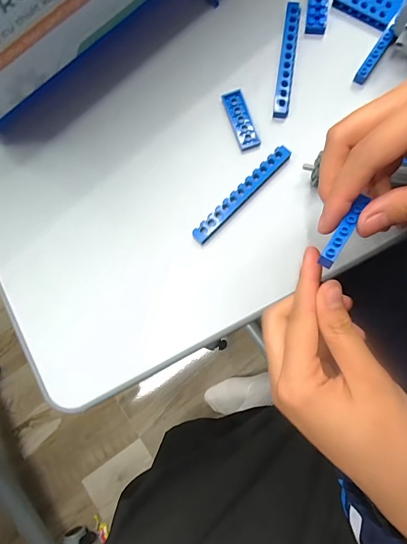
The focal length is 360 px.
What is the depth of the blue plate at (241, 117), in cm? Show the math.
Edge pixels: (229, 92), (251, 149)
True size ≈ 4.7 cm
Size in the image = √((251 - 229)² + (149 - 92)²) = 61 px
Distance = focal length · true size / size in the image = 360 · 4.7 / 61 = 27.7 cm
